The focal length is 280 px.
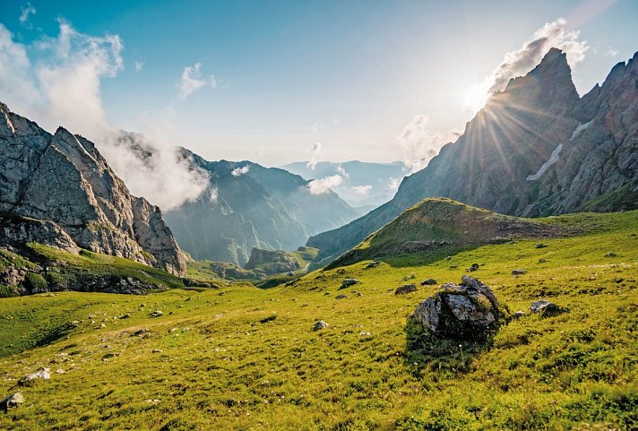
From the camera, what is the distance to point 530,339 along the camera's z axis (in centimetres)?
1648

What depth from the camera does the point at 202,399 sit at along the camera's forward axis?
58.7ft

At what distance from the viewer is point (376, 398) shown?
14930 mm

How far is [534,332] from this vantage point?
56.2 ft

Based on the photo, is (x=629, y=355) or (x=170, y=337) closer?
(x=629, y=355)

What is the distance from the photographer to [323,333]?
2614 centimetres

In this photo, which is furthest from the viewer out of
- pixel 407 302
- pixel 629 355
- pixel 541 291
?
pixel 407 302

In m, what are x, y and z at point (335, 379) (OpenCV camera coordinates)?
(1.04, 10.24, 17.56)

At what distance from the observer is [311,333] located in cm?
2697

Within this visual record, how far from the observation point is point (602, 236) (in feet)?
194

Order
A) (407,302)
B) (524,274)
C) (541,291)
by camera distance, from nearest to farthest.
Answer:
(541,291)
(407,302)
(524,274)

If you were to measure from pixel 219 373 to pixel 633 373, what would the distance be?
2319 centimetres

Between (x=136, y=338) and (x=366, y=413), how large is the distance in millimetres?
40514

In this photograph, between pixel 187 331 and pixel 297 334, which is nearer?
pixel 297 334

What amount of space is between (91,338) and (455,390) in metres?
54.2

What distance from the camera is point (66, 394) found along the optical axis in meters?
21.6

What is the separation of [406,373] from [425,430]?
5495 mm

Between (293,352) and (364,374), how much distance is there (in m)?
7.57

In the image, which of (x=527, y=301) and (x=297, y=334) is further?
(x=297, y=334)

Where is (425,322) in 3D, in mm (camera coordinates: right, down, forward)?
(8102, 8137, 21453)

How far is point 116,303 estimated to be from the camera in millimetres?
79312

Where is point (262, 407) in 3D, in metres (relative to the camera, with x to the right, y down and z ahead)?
(-3.25, 10.94, 16.05)

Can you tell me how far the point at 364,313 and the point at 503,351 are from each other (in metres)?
16.4
